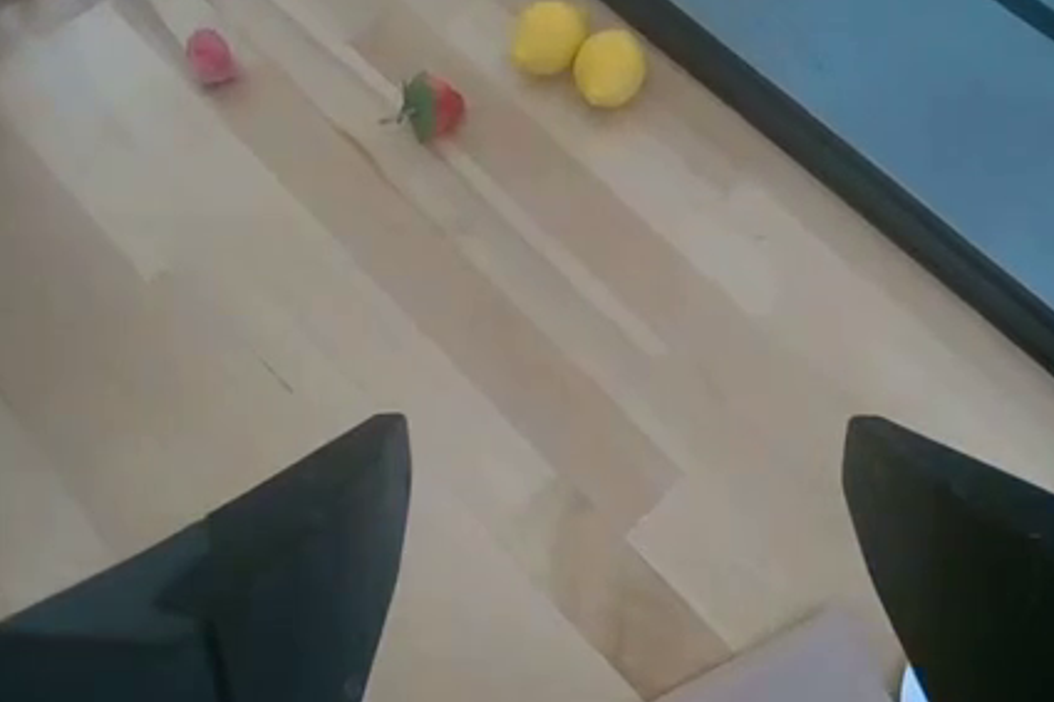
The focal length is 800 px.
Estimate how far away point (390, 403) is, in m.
0.433
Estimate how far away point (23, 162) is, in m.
0.480
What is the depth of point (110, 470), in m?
0.413
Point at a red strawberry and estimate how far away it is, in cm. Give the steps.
Location: (435, 102)
Endpoints: (405, 86), (455, 131)
Apparent size = sqrt((455 - 405)^2 + (131 - 86)^2) = 67 px
Physical size: about 3.9 cm
Depth = focal length * physical size / apparent size = 800 * 3.9 / 67 = 46.6 cm
